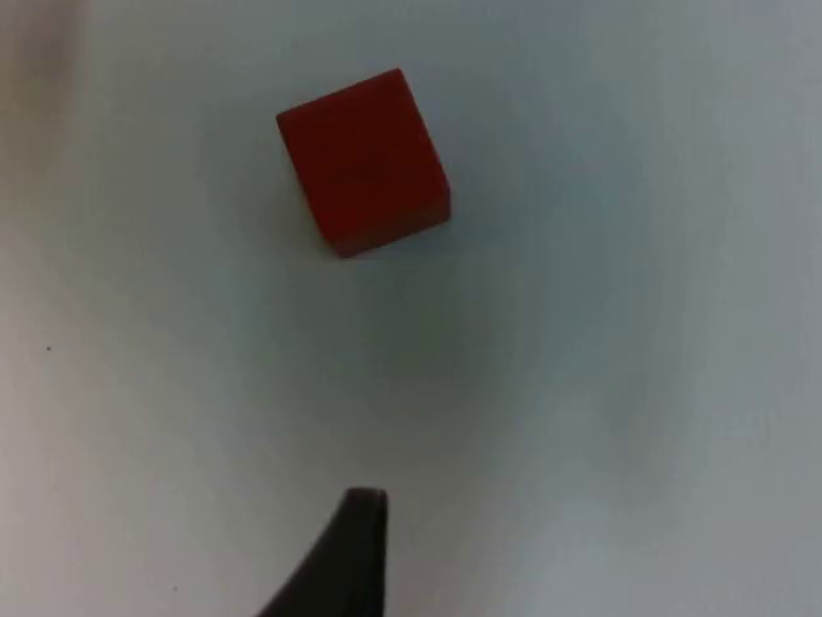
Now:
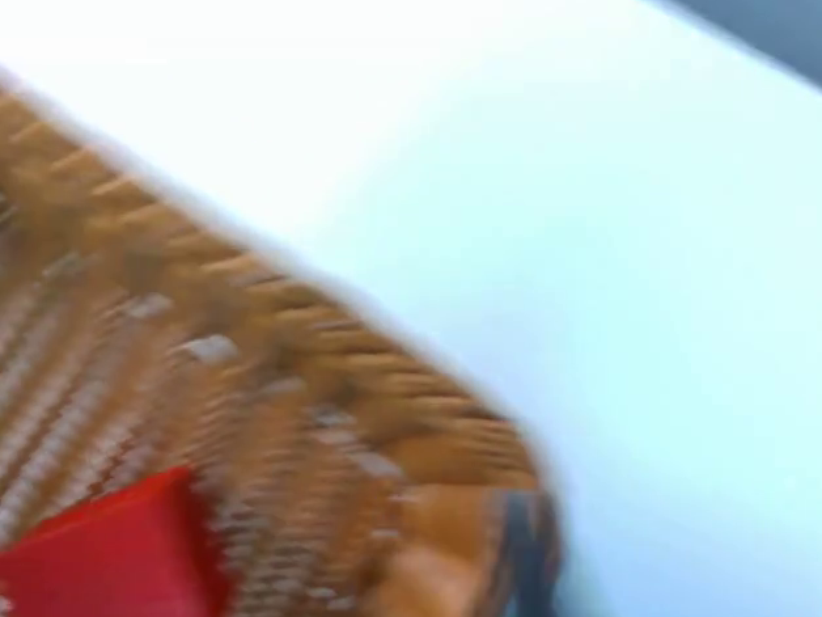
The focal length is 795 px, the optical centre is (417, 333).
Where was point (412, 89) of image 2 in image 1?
out of view
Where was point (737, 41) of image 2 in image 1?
out of view
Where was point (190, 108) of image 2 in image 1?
out of view
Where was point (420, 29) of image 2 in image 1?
out of view
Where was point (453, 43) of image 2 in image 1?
out of view
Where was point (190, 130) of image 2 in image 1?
out of view
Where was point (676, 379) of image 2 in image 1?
out of view
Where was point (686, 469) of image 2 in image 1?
out of view
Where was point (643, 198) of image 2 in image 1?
out of view
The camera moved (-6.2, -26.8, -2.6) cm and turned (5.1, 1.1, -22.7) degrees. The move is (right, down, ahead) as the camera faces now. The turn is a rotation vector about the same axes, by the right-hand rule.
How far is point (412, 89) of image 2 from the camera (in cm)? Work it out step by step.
Same point in image 1: out of view, so can't triangulate
Depth: about 41.6 cm
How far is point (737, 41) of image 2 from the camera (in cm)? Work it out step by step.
Same point in image 1: out of view, so can't triangulate
Depth: about 42.2 cm
